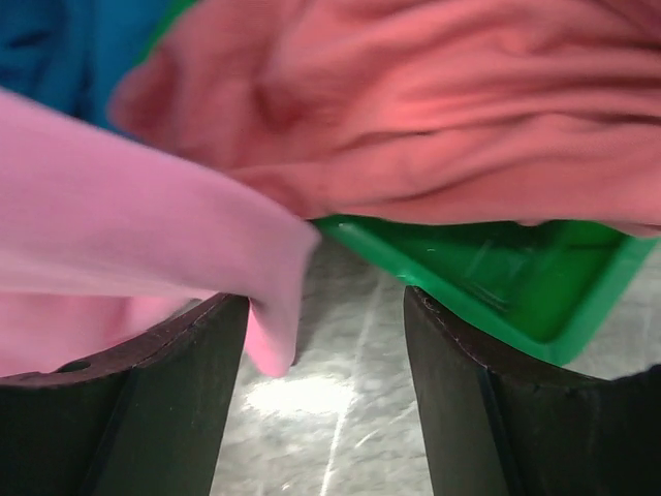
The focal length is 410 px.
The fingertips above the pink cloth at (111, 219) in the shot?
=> no
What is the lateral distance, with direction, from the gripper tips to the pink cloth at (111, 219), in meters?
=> left: 0.059 meters
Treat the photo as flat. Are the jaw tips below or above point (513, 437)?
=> above
